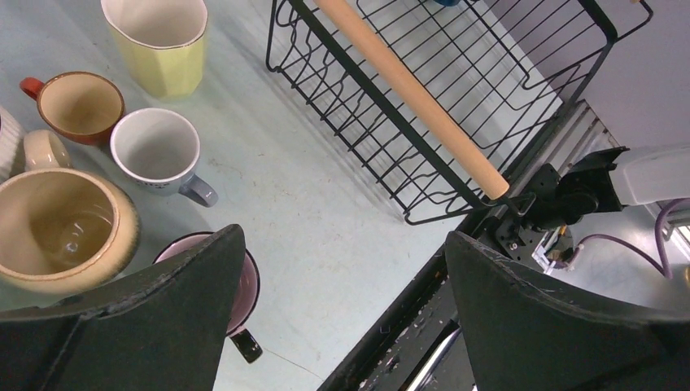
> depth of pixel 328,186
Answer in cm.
44.4 cm.
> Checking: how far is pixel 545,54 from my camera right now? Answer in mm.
640 mm.
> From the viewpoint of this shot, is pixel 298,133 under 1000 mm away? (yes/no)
Yes.
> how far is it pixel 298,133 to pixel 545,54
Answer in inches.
19.9 in.
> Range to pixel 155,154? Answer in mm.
362 mm.
